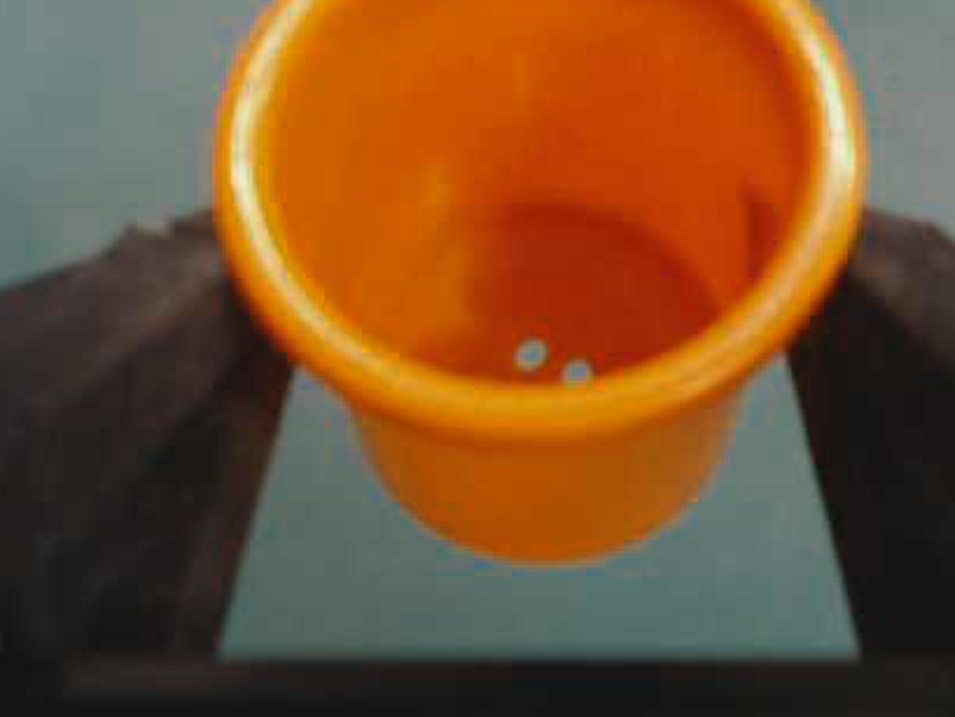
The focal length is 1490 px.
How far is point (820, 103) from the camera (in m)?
0.124
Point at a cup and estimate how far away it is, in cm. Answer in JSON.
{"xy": [542, 192], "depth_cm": 16.1}
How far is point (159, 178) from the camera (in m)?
0.257
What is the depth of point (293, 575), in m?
0.215
